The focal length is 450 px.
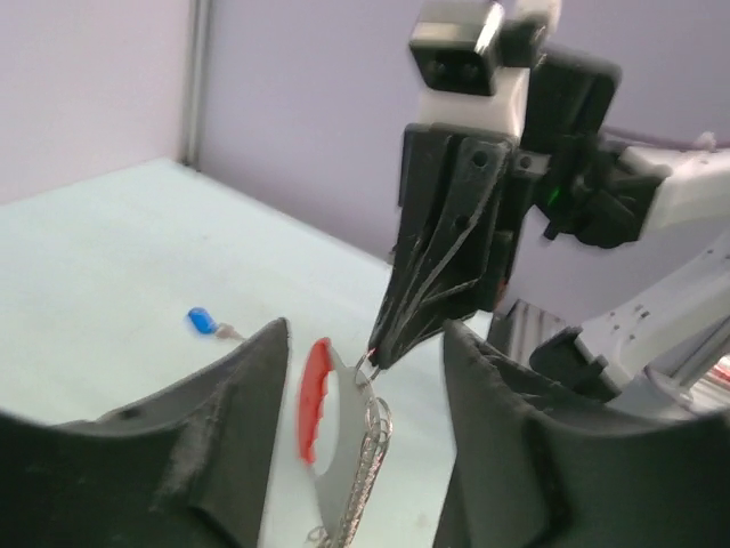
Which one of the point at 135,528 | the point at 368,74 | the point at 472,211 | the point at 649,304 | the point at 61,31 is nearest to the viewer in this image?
the point at 135,528

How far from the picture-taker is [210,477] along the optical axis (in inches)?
3.02

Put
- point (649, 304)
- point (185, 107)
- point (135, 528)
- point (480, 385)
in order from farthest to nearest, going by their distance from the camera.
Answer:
point (185, 107), point (649, 304), point (480, 385), point (135, 528)

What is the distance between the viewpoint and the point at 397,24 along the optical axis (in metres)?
0.687

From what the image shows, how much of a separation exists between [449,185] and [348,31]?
23.47 inches

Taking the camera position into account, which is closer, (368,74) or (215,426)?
(215,426)

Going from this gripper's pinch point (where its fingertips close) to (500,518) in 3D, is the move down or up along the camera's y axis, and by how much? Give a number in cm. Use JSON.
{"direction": "down", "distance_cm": 2.9}

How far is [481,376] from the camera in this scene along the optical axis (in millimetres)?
98

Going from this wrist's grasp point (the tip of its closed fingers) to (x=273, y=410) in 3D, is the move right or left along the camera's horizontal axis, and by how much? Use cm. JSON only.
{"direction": "left", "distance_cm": 2.5}

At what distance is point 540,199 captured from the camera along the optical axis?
0.329 m

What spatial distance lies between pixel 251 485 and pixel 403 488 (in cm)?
39.7

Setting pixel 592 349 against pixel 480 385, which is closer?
pixel 480 385

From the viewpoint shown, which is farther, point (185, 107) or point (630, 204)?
point (185, 107)

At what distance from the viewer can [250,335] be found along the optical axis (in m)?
0.564

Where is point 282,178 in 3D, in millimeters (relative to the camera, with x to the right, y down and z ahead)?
(-172, -196, 884)

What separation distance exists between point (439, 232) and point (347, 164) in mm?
623

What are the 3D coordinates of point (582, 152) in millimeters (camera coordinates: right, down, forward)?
(145, -85, 301)

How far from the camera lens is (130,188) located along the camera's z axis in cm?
75.2

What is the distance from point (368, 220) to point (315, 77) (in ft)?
0.886

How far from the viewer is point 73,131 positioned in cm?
67.7

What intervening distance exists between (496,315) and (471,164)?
61.1 cm

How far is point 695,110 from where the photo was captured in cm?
59.8

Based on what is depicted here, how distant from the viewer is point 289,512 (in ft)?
1.319

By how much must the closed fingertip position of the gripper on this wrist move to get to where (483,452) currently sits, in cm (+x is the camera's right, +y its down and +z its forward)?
(2.7, 2.1, -5.1)

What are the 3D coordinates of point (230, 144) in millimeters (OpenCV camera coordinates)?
(-277, -268, 893)

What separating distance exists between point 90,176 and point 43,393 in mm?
452

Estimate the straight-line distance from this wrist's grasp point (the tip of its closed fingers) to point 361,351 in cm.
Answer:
45.8
